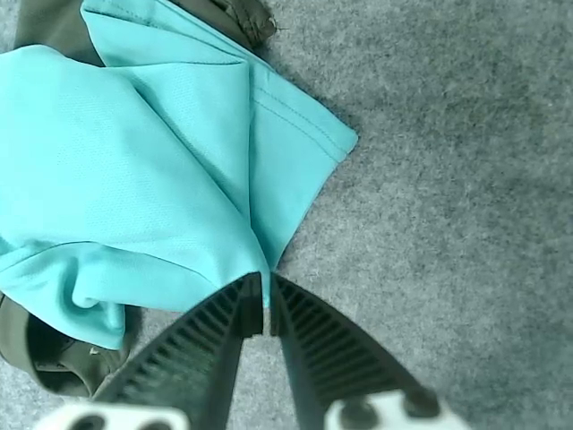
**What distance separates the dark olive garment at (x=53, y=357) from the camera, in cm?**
19.5 centimetres

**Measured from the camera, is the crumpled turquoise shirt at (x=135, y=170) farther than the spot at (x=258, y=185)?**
No

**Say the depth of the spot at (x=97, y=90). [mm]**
156 millimetres

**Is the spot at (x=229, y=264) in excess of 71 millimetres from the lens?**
Yes

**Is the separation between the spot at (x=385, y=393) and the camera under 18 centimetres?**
Yes

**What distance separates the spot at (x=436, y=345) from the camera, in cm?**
20.5 centimetres

